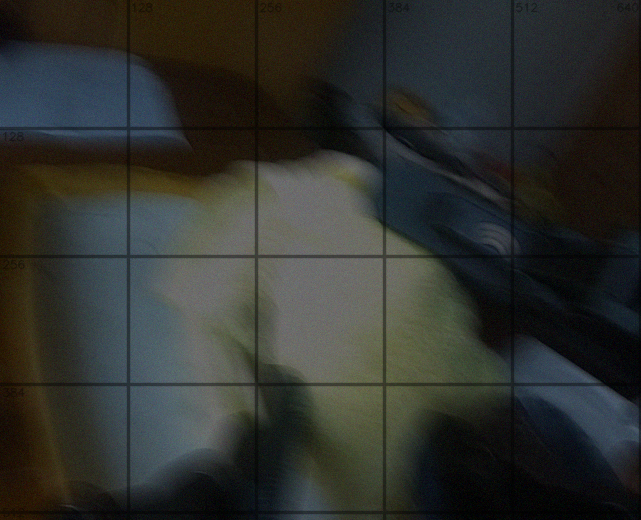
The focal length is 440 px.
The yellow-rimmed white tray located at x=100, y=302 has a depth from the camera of 9.9 inches.
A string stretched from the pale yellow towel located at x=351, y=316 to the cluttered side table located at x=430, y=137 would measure 48.1 inches.
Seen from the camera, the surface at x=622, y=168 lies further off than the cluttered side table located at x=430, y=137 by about 36.6 inches.
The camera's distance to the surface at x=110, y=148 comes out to 15.2 inches.
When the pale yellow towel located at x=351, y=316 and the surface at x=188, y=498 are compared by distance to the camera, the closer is the surface at x=188, y=498.
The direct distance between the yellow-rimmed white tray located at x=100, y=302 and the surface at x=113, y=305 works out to 0.4 inches.
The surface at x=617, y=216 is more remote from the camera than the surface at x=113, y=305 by 76.8 inches.
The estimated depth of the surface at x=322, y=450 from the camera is 4.3 inches.
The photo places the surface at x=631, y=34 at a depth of 78.7 inches.
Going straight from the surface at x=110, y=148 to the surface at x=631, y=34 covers 117.3 inches.
